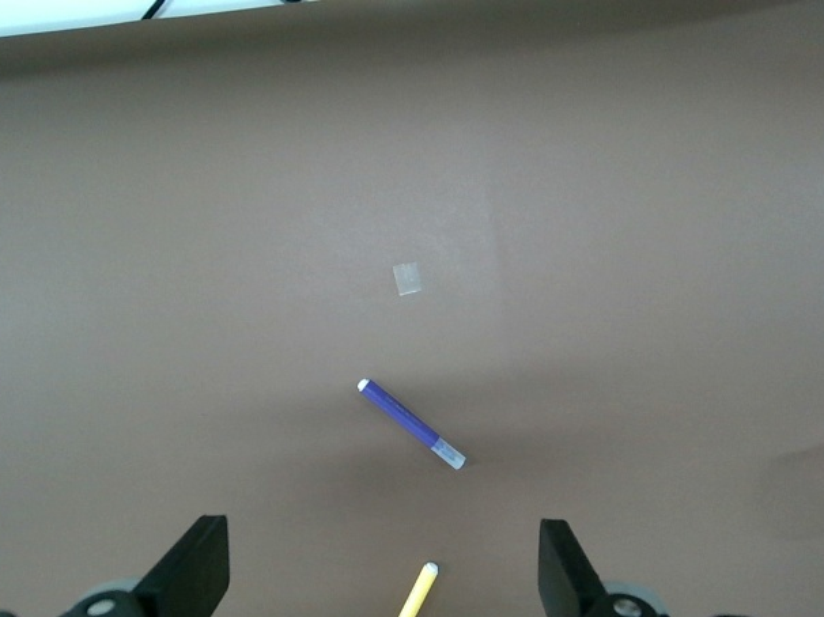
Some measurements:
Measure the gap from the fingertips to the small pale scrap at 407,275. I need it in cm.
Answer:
Looks like 38.6 centimetres.
